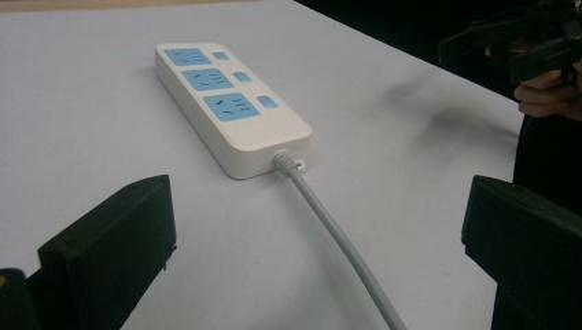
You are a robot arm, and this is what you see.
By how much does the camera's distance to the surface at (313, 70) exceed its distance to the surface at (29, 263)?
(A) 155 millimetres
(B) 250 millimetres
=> B
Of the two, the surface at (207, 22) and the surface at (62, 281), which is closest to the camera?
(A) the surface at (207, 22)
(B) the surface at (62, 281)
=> B
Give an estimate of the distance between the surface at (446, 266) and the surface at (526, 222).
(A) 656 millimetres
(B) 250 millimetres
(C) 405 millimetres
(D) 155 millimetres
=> D
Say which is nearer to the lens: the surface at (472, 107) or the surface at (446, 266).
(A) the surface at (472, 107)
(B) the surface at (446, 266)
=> B
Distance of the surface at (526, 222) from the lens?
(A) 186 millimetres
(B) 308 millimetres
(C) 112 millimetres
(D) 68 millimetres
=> D
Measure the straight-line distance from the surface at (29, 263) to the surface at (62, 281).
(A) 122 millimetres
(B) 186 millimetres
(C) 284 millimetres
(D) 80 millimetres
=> A
